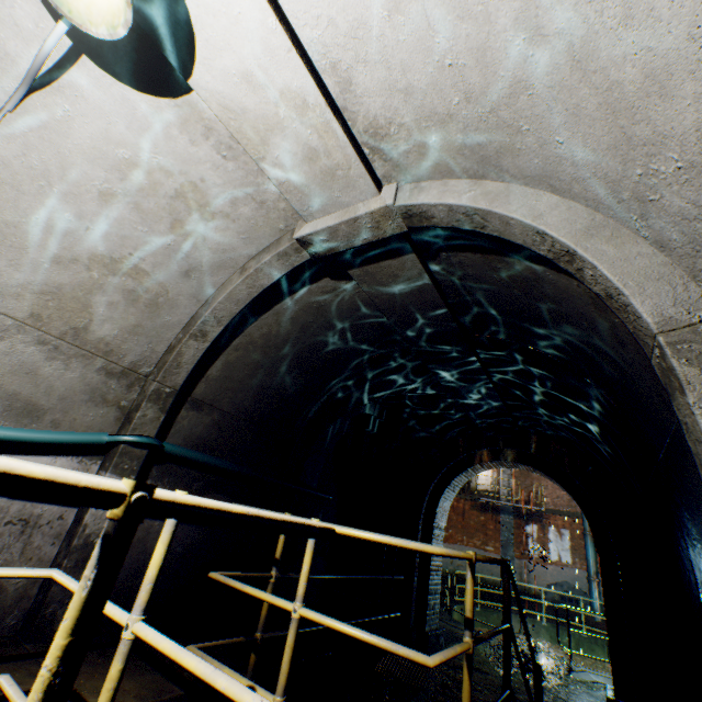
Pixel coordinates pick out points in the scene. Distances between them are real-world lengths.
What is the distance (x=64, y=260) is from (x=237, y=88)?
206 centimetres

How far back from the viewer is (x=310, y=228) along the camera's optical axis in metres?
3.31

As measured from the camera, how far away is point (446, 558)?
18.8m

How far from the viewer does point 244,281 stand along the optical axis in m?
3.68

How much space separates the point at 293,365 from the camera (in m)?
4.97

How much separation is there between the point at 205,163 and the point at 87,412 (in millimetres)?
2530

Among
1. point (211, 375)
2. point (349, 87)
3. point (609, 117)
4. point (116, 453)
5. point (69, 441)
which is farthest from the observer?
point (211, 375)

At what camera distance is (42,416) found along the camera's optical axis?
3039 mm

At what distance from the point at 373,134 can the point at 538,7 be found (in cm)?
138

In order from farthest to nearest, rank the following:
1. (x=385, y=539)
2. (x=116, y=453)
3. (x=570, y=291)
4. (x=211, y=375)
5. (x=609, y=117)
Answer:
(x=211, y=375) → (x=116, y=453) → (x=570, y=291) → (x=385, y=539) → (x=609, y=117)

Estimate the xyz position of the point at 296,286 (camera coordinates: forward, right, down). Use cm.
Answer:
(418, -65, -76)

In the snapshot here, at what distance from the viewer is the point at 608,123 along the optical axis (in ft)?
4.73

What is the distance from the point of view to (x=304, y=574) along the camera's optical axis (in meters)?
2.33

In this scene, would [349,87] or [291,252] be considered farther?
[291,252]

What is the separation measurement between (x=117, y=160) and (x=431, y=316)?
11.4 feet

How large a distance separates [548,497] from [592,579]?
13.2 feet

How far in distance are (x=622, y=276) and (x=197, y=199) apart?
3.26 meters

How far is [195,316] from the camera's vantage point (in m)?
3.80

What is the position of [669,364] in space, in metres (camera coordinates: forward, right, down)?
(1.42, 1.29, 0.06)

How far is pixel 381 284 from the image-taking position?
402 centimetres

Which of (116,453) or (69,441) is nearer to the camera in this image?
(69,441)

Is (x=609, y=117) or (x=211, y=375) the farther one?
(x=211, y=375)

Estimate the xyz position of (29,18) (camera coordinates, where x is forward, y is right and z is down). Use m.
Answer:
(2.19, -2.01, -2.08)
